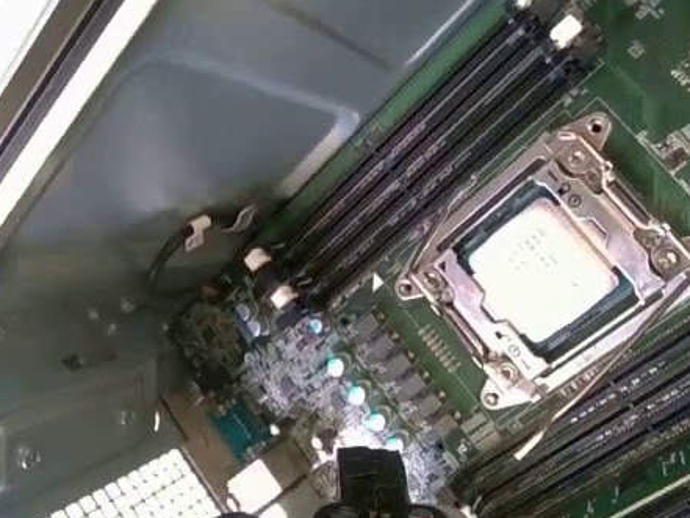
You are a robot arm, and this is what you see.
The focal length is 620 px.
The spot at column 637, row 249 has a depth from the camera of two hundred fifteen millimetres.
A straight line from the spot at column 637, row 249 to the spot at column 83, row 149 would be one hundred seventy-nine millimetres long.
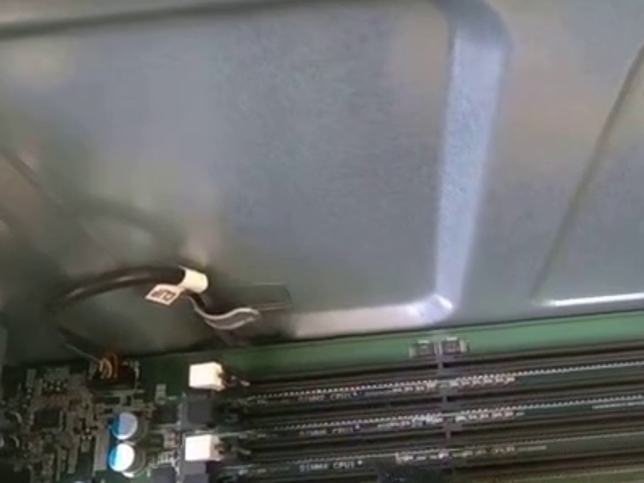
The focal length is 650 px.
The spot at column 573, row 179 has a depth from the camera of one hundred twenty-six millimetres.
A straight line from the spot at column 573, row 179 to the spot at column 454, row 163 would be twenty-four millimetres long.
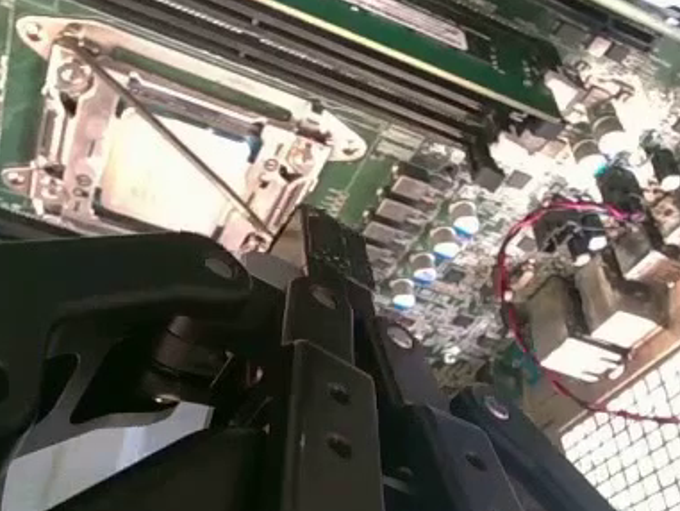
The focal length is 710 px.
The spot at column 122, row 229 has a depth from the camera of two hundred thirty millimetres.
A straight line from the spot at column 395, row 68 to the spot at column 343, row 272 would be seventy-six millimetres long.
